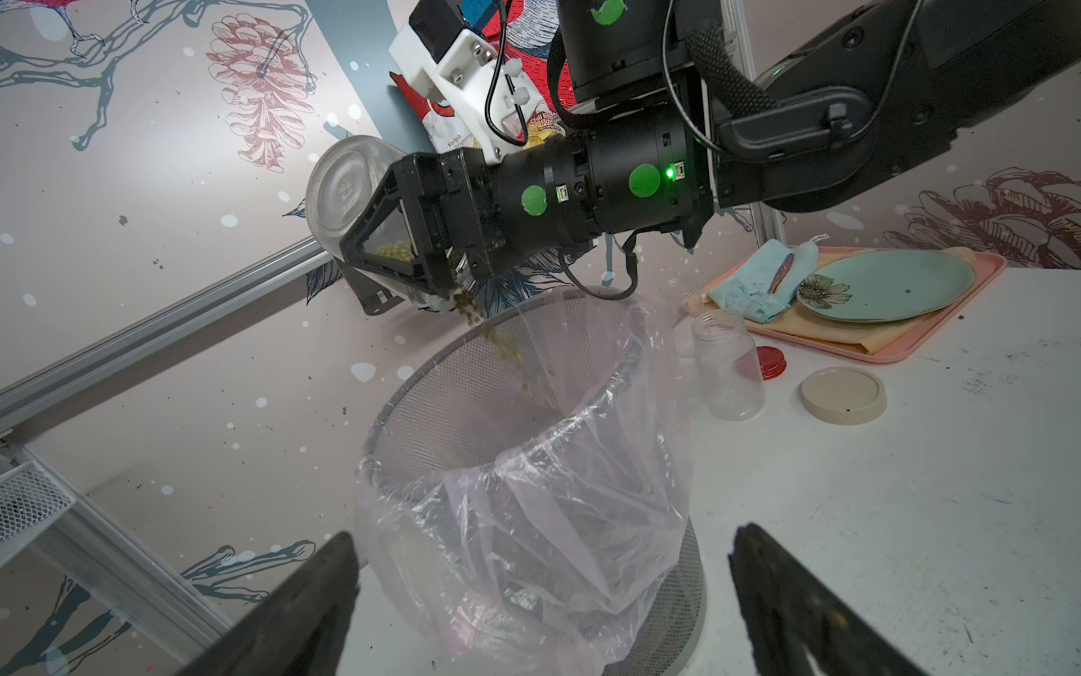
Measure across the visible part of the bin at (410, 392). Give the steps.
True span ≈ 21.7 cm
Opposite edges: (354, 507), (690, 474)
Apparent span = √((690 − 354)² + (507 − 474)²) = 338 px
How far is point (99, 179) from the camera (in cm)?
43.1
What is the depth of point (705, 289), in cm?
82.6
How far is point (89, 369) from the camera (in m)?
0.422
